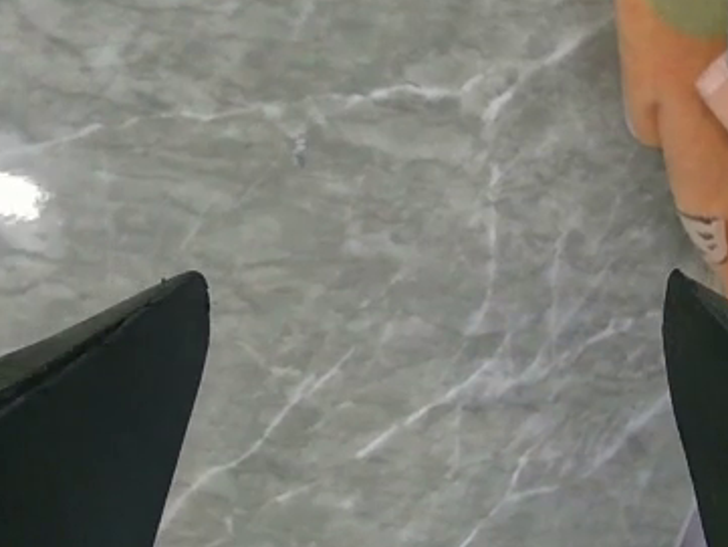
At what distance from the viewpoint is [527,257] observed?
14.97 inches

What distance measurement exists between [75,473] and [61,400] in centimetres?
1.1

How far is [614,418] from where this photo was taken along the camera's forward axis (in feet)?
1.35

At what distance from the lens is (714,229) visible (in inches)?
13.67

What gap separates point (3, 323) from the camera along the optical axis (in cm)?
36.9

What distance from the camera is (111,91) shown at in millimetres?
341

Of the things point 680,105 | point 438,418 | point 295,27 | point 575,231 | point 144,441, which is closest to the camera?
point 144,441

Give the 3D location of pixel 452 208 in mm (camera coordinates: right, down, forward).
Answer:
(42, -30, 369)

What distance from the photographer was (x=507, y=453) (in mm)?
413

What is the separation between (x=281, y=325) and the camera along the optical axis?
0.38 meters

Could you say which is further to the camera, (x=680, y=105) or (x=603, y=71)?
(x=603, y=71)

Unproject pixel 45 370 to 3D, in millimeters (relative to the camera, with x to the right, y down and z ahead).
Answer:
(-39, 12, 104)

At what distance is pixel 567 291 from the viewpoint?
1.273 feet

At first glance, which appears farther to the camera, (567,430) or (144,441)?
(567,430)

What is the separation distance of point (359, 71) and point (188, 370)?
227 mm

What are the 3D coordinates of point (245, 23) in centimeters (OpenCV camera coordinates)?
(-5.0, -10.6, 33.6)

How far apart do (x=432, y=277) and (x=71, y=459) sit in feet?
0.93

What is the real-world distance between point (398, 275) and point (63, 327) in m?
0.15

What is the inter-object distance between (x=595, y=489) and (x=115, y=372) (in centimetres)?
36.1

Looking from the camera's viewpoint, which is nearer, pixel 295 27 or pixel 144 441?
pixel 144 441

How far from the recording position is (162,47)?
33.6cm

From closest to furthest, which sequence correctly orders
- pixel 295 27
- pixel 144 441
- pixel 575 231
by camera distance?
pixel 144 441
pixel 295 27
pixel 575 231
